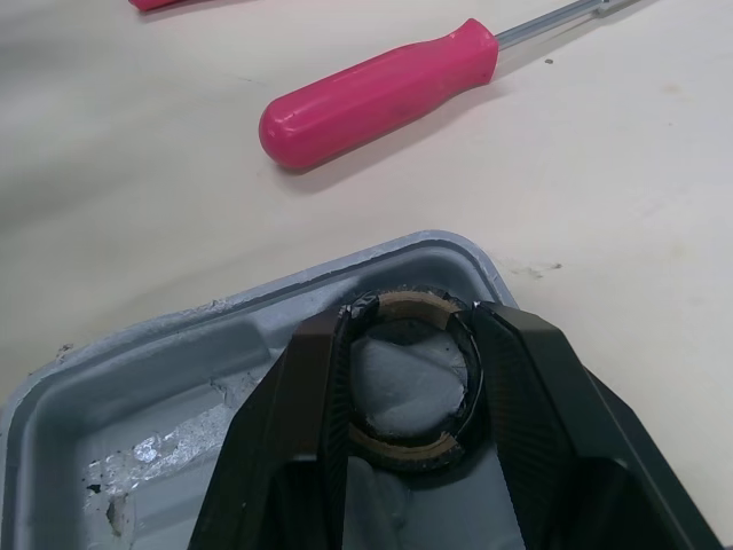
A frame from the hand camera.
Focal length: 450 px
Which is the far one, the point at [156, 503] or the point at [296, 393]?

point at [156, 503]

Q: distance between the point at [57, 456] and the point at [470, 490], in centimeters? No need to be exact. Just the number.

10

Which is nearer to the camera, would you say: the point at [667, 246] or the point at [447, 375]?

point at [447, 375]

